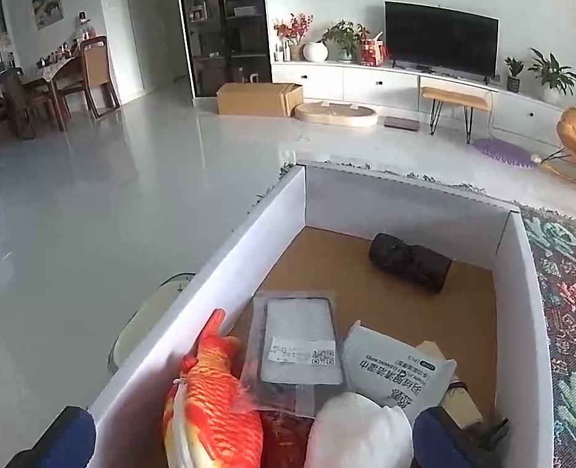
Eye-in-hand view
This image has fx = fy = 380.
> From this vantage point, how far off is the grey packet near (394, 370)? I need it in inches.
11.8 in
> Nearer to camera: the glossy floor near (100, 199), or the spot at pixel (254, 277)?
the spot at pixel (254, 277)
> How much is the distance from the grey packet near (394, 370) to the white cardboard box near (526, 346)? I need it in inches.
4.9 in
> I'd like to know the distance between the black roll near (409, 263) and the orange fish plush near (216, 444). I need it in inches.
13.0 in
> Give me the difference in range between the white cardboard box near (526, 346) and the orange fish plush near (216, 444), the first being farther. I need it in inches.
3.0 in
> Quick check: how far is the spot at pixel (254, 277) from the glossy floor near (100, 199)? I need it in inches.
75.8 in
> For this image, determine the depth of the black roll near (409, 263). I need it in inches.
17.7 in
